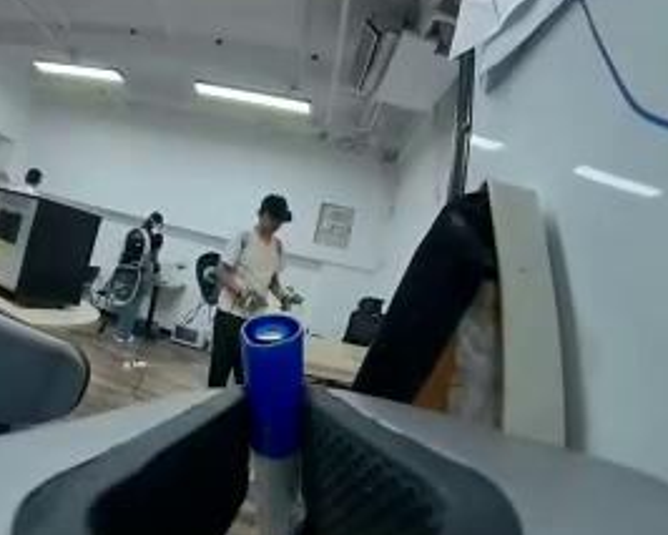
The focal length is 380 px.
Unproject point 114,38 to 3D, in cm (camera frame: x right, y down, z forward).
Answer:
(-244.9, -253.2, 330.0)

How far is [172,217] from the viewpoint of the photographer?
172.80 inches

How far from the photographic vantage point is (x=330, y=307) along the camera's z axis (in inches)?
185.17

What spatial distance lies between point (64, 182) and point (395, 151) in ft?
14.682

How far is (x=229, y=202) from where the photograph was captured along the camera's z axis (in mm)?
4498

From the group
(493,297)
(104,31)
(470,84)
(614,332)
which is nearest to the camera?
(614,332)

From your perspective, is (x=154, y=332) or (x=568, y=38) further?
(x=154, y=332)

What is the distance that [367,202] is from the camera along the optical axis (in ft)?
15.529

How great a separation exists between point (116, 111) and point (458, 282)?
5.505 meters

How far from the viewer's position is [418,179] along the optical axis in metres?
3.778

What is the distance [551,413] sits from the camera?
9.0cm

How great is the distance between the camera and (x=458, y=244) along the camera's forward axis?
0.104 meters

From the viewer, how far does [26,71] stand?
3.731m

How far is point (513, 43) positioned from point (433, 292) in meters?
0.126

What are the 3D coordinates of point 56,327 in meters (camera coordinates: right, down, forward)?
(-1.122, 0.289, 1.321)

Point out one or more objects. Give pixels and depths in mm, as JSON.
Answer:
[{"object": "marker", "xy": [274, 405], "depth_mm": 108}]

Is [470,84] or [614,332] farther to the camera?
[470,84]

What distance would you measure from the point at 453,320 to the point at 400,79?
3184 millimetres
